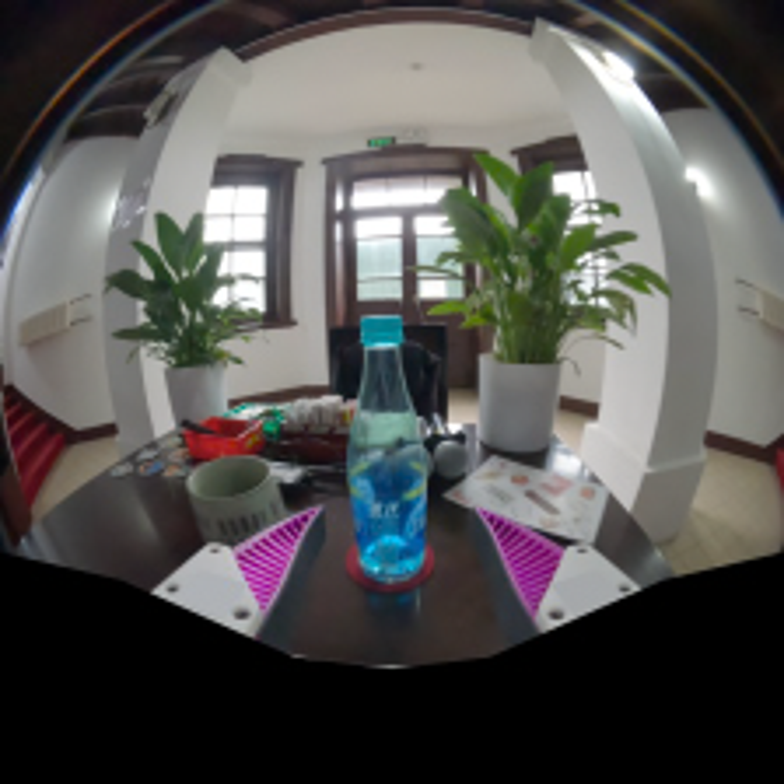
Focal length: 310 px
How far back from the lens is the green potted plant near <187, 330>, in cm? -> The green potted plant near <187, 330> appears at a camera distance of 56.5 centimetres.
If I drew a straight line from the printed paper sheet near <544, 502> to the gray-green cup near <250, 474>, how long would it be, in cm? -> As the crow flies, the printed paper sheet near <544, 502> to the gray-green cup near <250, 474> is 36.7 centimetres.
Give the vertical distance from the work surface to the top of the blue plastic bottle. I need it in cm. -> Measured up from the work surface, the highest point of the blue plastic bottle is at 22.6 centimetres.
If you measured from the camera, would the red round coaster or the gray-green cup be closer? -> Looking at the red round coaster and the gray-green cup, what sits nearer the lens is the red round coaster.
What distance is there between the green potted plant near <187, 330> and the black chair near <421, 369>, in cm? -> Measured in 3D, the distance from the green potted plant near <187, 330> to the black chair near <421, 369> is 68.6 centimetres.
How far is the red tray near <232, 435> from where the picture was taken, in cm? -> The estimated depth of the red tray near <232, 435> from the camera is 54.2 centimetres.
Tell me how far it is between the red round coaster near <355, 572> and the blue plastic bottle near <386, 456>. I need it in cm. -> The red round coaster near <355, 572> and the blue plastic bottle near <386, 456> are 13.7 centimetres apart.
